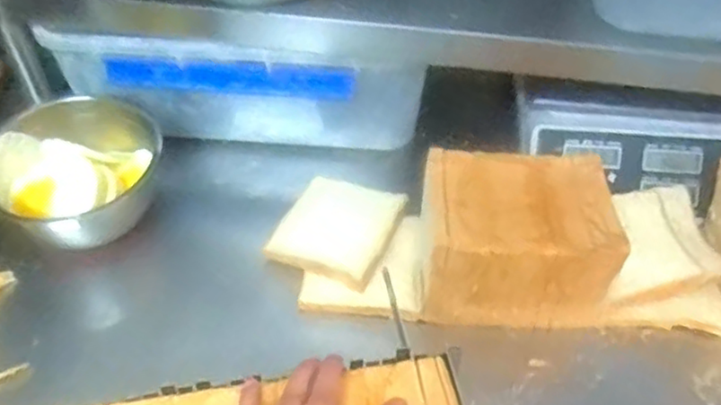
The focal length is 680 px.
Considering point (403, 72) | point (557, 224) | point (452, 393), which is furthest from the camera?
point (403, 72)

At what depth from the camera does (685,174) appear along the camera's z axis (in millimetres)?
697

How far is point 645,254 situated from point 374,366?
1.008 ft

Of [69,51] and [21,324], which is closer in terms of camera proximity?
[21,324]

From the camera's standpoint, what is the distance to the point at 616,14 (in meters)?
0.58

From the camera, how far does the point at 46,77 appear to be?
0.78 m

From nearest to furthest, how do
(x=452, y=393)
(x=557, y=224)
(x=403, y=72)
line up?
(x=452, y=393) → (x=557, y=224) → (x=403, y=72)

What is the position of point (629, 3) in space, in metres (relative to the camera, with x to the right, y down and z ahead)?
(0.219, -0.162, 0.557)

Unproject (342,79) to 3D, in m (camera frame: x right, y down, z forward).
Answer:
(-0.018, -0.122, 0.670)

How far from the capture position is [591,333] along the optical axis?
0.62 m

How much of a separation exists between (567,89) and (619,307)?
0.23m

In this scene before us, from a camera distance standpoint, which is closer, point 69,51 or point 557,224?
point 557,224

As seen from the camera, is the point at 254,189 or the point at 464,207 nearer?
the point at 464,207

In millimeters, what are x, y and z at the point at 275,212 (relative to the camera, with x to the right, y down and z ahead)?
(-91, 10, 717)

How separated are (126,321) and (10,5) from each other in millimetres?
357

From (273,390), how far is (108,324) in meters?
0.24

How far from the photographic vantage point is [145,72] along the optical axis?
69.0cm

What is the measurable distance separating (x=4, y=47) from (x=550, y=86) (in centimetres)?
58.8

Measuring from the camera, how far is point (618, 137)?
703mm

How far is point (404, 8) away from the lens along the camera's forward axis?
0.68m

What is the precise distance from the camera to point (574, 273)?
565 mm

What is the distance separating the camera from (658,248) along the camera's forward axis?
641mm

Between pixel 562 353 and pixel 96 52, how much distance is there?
0.54 meters
